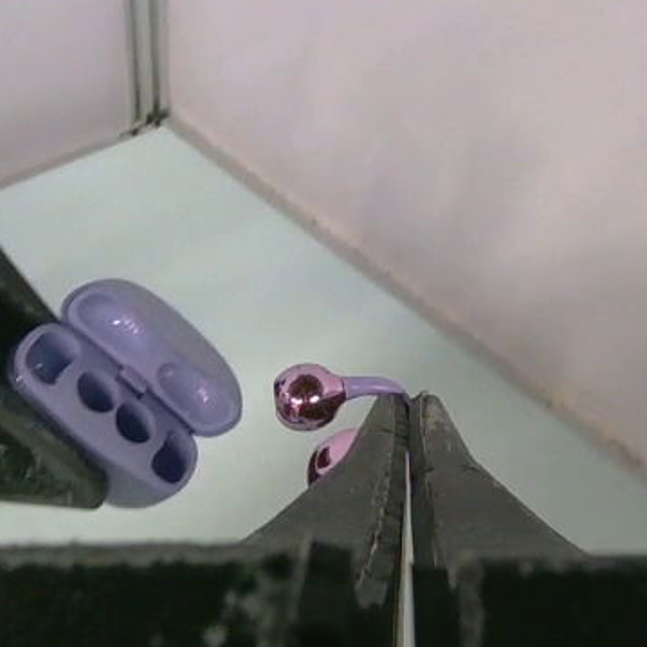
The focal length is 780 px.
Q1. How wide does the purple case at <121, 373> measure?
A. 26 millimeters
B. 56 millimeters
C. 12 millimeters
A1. B

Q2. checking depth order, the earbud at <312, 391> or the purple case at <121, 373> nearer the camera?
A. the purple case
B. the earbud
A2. B

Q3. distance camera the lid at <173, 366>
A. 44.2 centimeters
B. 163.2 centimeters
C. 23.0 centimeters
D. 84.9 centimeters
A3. C

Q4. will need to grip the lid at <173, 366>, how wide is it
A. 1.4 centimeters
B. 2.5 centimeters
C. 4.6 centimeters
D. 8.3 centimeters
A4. B

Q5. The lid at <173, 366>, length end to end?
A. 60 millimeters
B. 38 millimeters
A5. A

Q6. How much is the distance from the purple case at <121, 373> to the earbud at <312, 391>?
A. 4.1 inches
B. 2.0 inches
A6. A

